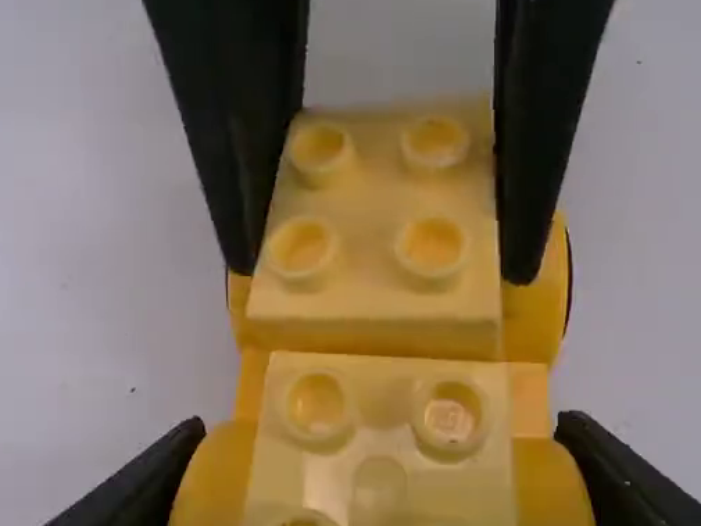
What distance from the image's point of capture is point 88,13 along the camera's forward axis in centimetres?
16.9

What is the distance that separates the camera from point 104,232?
5.18 inches

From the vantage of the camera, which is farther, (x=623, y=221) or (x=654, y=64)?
(x=654, y=64)

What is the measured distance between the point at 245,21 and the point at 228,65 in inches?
0.42

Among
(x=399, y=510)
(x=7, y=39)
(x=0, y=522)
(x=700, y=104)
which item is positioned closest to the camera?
(x=399, y=510)

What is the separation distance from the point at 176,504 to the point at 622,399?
0.084m

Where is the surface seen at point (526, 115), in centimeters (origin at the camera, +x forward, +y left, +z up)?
(6.1, -2.0, 1.7)

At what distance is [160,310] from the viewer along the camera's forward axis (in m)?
0.122

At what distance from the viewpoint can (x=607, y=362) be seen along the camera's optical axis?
10.9 centimetres

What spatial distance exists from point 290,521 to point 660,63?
0.496 ft

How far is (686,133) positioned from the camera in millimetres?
134

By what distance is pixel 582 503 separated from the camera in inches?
2.53

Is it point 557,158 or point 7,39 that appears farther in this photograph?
point 7,39

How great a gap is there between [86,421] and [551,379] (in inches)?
3.69

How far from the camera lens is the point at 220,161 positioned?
0.070 m

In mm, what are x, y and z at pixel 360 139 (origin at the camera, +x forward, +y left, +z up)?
(79, -1, 18)

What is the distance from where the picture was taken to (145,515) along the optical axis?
0.068m

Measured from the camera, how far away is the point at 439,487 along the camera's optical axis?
0.063m

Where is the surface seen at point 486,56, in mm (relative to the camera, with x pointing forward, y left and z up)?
(150, -39, 59)

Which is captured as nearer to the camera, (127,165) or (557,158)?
(557,158)

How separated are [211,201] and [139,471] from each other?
0.120ft

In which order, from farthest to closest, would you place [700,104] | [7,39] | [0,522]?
[7,39] > [700,104] > [0,522]
